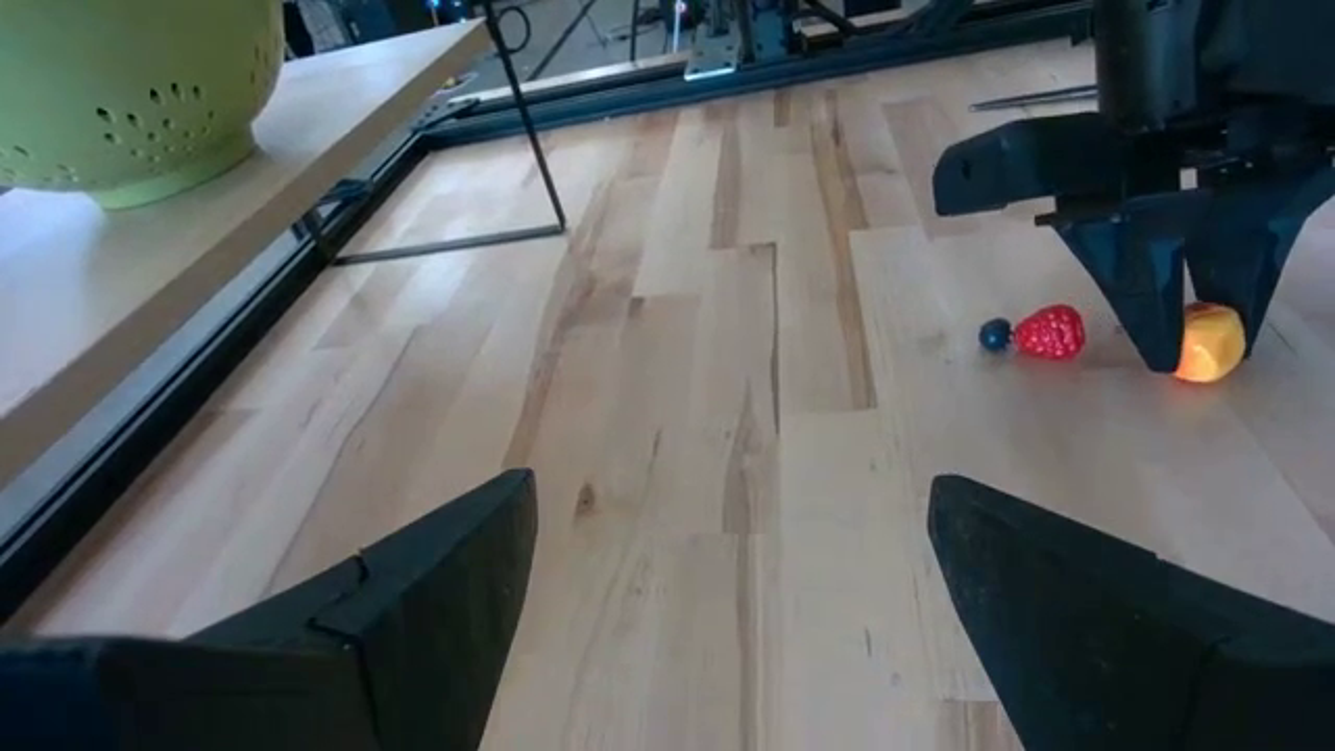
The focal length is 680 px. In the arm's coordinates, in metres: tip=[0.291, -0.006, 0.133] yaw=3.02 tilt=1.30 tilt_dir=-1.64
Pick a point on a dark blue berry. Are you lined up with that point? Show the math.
Dark blue berry: at (993, 332)
Spot straight below the gripper: below the picture
Gap right in the picture ≈ 0.114 m
Gap up in the picture ≈ 0.176 m
Picture right, in the arm's axes = (cos(yaw), sin(yaw)) = (cos(3.02), sin(3.02)) = (-0.993, 0.121)
Picture up, in the arm's axes = (-sin(yaw), cos(yaw)) = (-0.121, -0.993)
Move = gap right × picture right + gap up × picture up = 0.114 × (-0.993, 0.121) + 0.176 × (-0.121, -0.993) = (-0.134, -0.161) m
New position = tip + move = (0.291, -0.006) + (-0.134, -0.161) = (0.157, -0.167) m
Distance to move = √((-0.134)² + (-0.161)²) = 0.209 m
Lined up (within 0.02 m)? 0.209 ≥ 0.02, so no
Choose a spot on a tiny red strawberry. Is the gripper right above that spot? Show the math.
Tiny red strawberry: at (1052, 332)
Spot straight below the gripper: below the picture
Gap right in the picture ≈ 0.134 m
Gap up in the picture ≈ 0.163 m
Picture right, in the arm's axes = (cos(yaw), sin(yaw)) = (cos(3.02), sin(3.02)) = (-0.993, 0.121)
Picture up, in the arm's axes = (-sin(yaw), cos(yaw)) = (-0.121, -0.993)
Move = gap right × picture right + gap up × picture up = 0.134 × (-0.993, 0.121) + 0.163 × (-0.121, -0.993) = (-0.153, -0.146) m
New position = tip + move = (0.291, -0.006) + (-0.153, -0.146) = (0.138, -0.152) m
Distance to move = √((-0.153)² + (-0.146)²) = 0.211 m
Lined up (within 0.02 m)? 0.211 ≥ 0.02, so no
